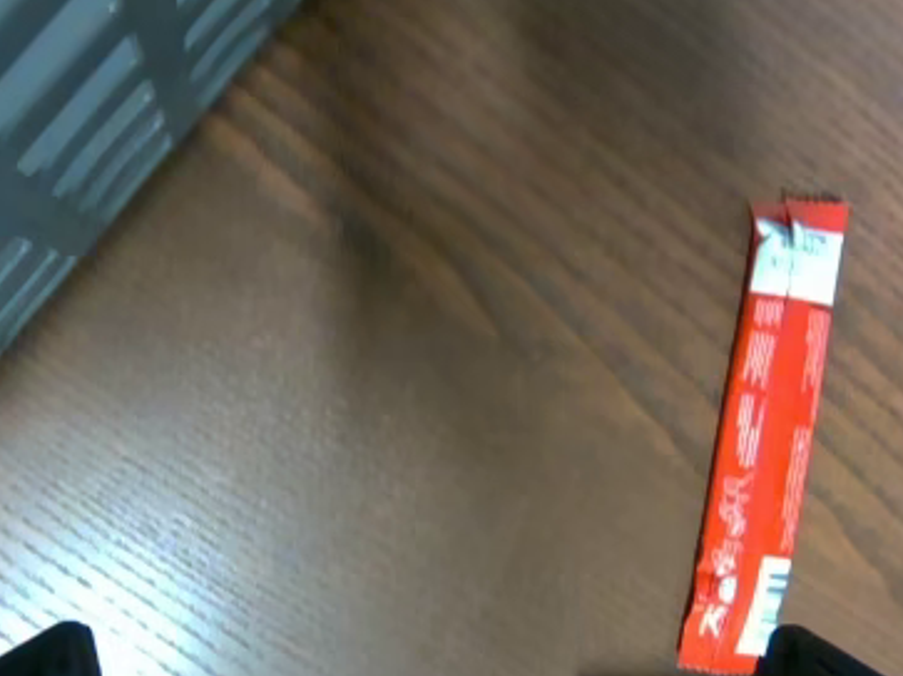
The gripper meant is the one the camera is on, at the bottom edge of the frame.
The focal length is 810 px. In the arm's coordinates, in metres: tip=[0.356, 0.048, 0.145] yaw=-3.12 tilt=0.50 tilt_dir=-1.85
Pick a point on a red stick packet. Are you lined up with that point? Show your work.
Red stick packet: at (799, 224)
Where the gripper would land: (335, 503)
Error right in the picture ≈ 0.148 m
Error up in the picture ≈ 0.091 m
Picture right, in the arm's axes = (cos(yaw), sin(yaw)) = (cos(-3.12), sin(-3.12)) = (-1.000, -0.022)
Picture up, in the arm's axes = (-sin(yaw), cos(yaw)) = (0.022, -1.000)
Move = error right * picture right + error up * picture up = 0.148 * (-1.000, -0.022) + 0.091 * (0.022, -1.000) = (-0.146, -0.094) m
Goal = tip + move = (0.356, 0.048) + (-0.146, -0.094) = (0.210, -0.046) m
Length of the move = sqrt((-0.146)^2 + (-0.094)^2) = 0.174 m
Lined up (within 0.02 m)? 0.174 >= 0.02, so no
